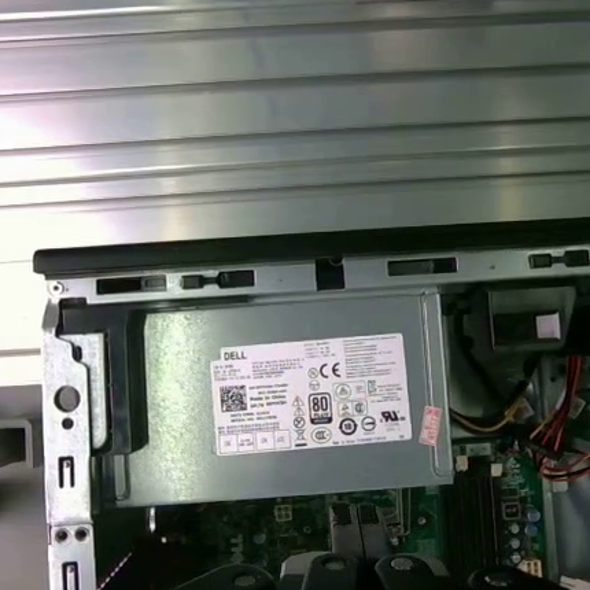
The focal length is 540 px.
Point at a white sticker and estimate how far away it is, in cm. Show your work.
Pixel: (316, 393)
Edge pixels: (213, 402), (406, 386)
Apparent size = sqrt((406 - 213)^2 + (402 - 386)^2) = 194 px
True size: about 7.7 cm
Distance = focal length * true size / apparent size = 540 * 7.7 / 194 = 21.4 cm
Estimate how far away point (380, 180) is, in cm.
38.3
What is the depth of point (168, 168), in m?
0.38
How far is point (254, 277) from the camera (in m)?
0.21
